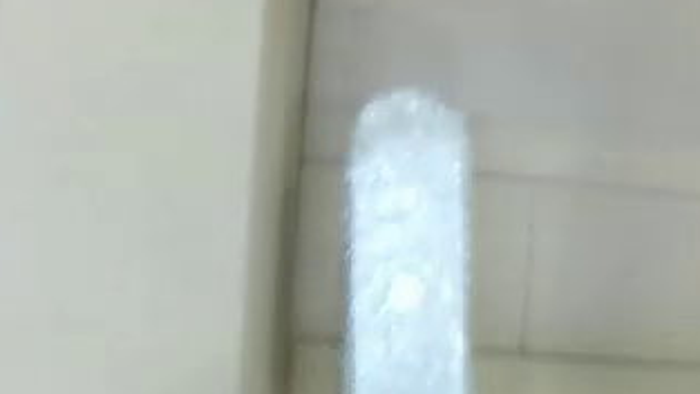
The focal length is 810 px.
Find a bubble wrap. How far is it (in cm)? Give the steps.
Pixel: (405, 175)
Opposite edges: (350, 288), (466, 288)
Span in pixels = 466 - 350 = 116 px
Physical span: about 4.9 cm
Distance from the camera = focal length * physical span / span in pixels = 810 * 4.9 / 116 = 34.2 cm
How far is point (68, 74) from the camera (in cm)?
31.4
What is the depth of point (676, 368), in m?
0.399
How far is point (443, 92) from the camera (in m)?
0.406
